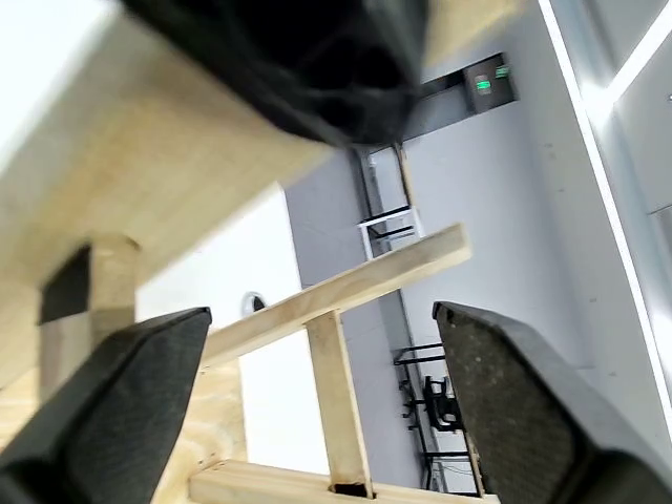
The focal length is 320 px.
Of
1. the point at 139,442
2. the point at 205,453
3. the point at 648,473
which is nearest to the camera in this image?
the point at 648,473

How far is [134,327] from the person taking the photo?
72 millimetres

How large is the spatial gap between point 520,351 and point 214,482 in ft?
0.81

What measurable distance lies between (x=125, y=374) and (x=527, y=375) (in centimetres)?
7.6

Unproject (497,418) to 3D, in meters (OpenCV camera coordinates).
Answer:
(0.036, 0.031, 0.070)

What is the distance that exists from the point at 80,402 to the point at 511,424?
80 millimetres

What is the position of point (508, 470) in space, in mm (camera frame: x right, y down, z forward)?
(37, 40, 66)

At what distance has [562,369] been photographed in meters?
0.06

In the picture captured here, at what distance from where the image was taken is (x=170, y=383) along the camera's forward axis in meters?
0.08

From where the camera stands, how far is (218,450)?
0.27 m

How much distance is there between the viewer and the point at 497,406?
0.07m

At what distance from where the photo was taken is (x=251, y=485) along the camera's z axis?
0.21 meters

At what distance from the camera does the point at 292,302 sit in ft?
0.60

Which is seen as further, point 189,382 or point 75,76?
point 189,382

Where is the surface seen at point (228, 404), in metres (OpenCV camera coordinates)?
(-0.095, 0.117, 0.294)

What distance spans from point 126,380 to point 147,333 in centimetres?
1.1

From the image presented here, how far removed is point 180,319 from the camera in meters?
0.08

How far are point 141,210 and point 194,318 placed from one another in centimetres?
3.1

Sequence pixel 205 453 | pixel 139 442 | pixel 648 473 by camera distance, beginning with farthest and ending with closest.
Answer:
pixel 205 453 → pixel 139 442 → pixel 648 473

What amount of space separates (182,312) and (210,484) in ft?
0.68

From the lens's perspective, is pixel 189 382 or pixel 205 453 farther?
pixel 205 453

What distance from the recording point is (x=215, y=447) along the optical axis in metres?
0.27

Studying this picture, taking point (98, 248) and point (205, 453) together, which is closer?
point (98, 248)
